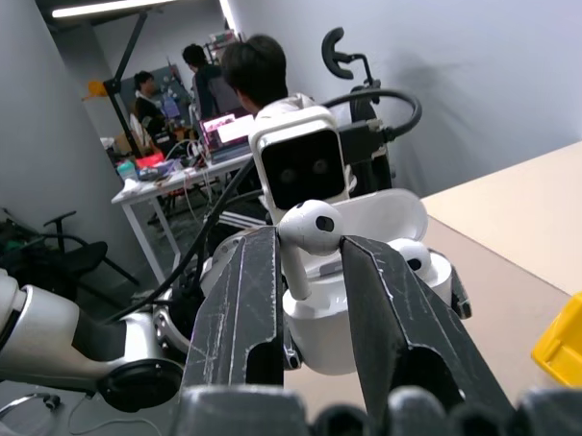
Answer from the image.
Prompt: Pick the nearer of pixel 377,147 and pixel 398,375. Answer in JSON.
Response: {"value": "pixel 398,375"}

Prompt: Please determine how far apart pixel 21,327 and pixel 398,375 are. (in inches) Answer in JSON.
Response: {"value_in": 10.8}

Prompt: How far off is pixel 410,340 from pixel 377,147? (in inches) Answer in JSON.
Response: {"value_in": 6.4}

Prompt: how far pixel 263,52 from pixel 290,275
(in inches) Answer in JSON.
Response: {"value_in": 42.0}

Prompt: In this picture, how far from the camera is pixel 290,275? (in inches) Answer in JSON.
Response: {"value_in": 4.8}

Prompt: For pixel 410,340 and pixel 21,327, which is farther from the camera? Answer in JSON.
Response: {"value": "pixel 21,327"}

